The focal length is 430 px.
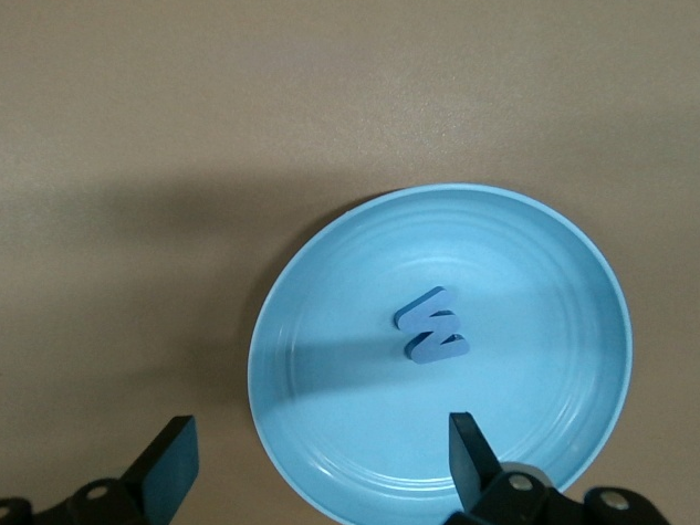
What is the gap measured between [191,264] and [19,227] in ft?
0.283

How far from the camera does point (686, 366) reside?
24.9cm

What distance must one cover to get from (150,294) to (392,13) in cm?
18.5

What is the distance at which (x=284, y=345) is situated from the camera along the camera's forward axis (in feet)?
0.728

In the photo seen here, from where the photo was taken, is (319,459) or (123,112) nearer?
(123,112)

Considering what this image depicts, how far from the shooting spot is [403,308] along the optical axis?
226 mm

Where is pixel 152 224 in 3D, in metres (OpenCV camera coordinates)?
(-0.100, -0.019, 0.217)

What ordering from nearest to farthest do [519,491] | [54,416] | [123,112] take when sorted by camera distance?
[519,491]
[123,112]
[54,416]

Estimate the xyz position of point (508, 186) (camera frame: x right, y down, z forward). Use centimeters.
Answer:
(8.2, -4.0, 22.2)

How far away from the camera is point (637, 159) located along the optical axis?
22.2cm

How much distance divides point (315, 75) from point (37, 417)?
0.237 meters

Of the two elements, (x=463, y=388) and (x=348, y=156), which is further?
(x=463, y=388)

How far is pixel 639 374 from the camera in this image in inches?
9.81

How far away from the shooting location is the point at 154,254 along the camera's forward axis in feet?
0.721

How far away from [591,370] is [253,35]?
0.245 meters

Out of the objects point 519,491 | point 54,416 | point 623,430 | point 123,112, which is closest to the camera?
point 519,491

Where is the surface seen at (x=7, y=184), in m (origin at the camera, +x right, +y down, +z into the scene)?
(-0.168, -0.038, 0.209)

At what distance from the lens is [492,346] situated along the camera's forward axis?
0.235 m

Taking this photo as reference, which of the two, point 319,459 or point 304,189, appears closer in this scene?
point 304,189

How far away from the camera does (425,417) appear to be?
24.3 centimetres

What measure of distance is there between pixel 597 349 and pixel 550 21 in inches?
6.68

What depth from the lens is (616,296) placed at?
210 millimetres
